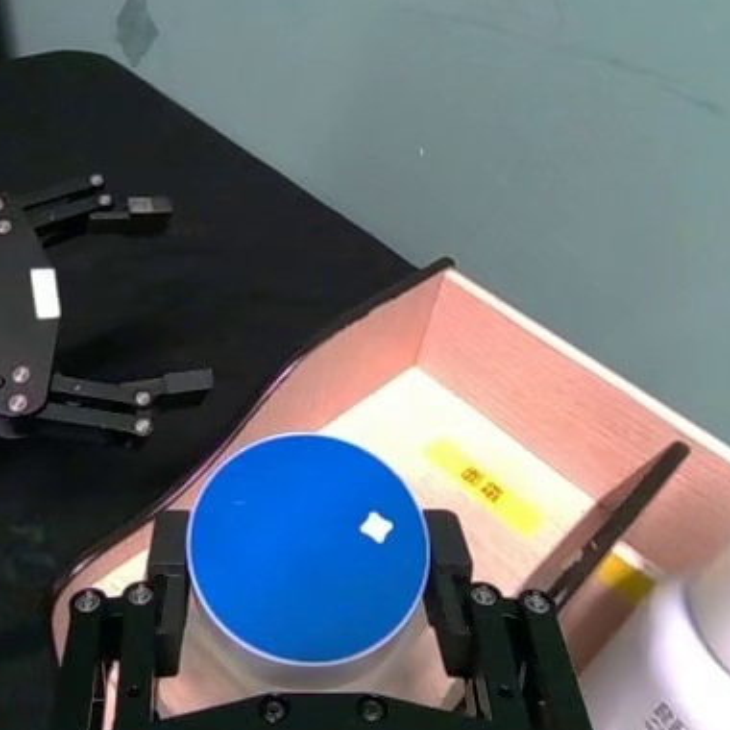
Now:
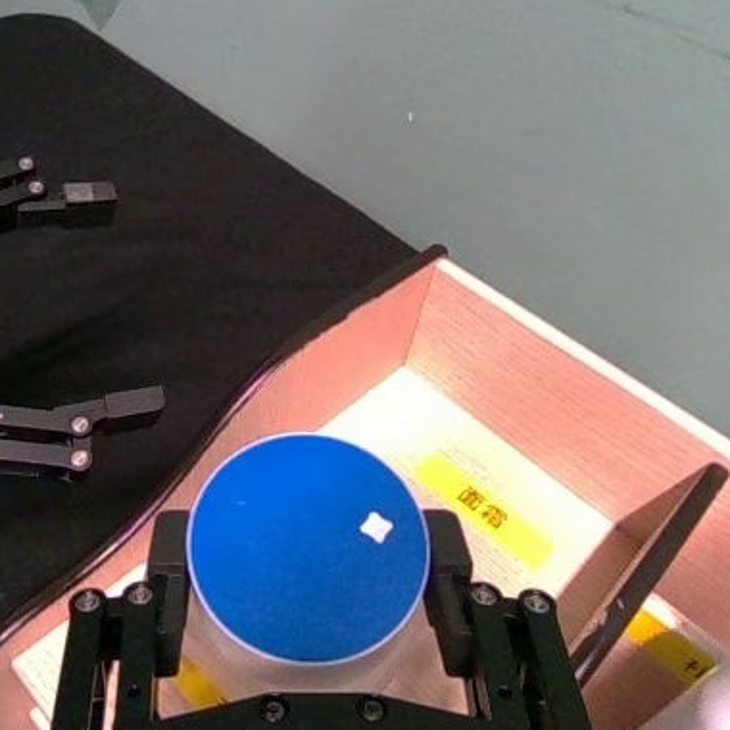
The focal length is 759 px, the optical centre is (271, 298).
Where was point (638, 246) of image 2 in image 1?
[626, 271]
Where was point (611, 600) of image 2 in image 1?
[586, 542]
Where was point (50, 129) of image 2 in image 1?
[93, 154]
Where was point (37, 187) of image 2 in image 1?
[105, 199]
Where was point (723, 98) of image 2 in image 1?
[698, 140]
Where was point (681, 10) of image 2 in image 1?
[660, 63]
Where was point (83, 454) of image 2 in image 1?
[145, 422]
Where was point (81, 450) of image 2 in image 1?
[144, 419]
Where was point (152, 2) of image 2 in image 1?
[185, 43]
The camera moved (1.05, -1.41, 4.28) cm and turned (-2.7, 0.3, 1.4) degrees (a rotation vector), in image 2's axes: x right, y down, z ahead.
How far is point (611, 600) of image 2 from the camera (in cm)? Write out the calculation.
Match in image 1: (586, 542)
Lens distortion: small
Corrected for the turn = (586, 542) rotated by (2.7, -0.3, -1.4) degrees = (582, 495)
Parallax in y = 495 - 600 = -105 px
Pixels from centre = 495 - 298 = 197 px
Depth = (focal length · move down - pixels from centre · move ahead) / parallax = (759 · (-1.41) - 197 · 4.28) / (-105) = (-1070.19 - 843.16) / (-105) = -1913.35 / (-105) = 18.2 cm
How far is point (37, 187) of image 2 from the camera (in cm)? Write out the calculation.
Match in image 1: (105, 199)
Lens distortion: small
Corrected for the turn = (105, 199) rotated by (2.7, -0.3, -1.4) degrees = (97, 166)
Parallax in x = 97 - 37 = 60 px
Pixels from centre = 97 - 271 = -174 px
Depth = (focal length · move right - pixels from centre · move ahead) / parallax = (759 · 1.05 - (-174) · 4.28) / 60 = (796.95 - (-744.72)) / 60 = 1541.67 / 60 = 25.7 cm
